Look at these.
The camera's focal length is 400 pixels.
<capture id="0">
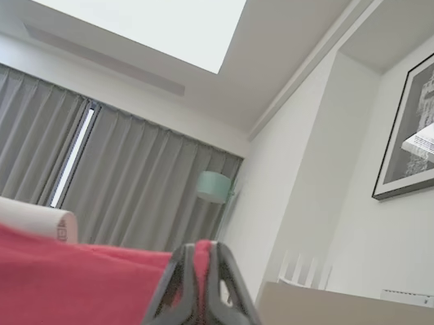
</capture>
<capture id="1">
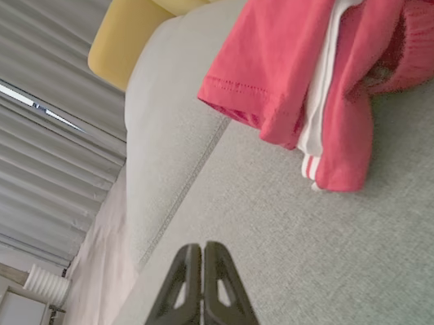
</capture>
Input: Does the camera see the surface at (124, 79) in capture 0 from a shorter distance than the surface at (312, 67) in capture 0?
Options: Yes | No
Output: No
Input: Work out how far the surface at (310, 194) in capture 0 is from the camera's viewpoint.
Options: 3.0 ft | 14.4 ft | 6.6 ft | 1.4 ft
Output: 6.6 ft
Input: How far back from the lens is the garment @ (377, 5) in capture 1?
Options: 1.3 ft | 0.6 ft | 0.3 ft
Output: 0.6 ft
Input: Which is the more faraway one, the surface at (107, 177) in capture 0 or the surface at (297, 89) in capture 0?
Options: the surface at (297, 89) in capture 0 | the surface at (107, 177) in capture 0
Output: the surface at (107, 177) in capture 0
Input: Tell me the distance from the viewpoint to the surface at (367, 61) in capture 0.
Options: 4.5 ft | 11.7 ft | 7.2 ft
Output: 7.2 ft
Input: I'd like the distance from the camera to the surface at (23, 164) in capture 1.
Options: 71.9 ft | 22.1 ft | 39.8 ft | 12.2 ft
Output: 12.2 ft
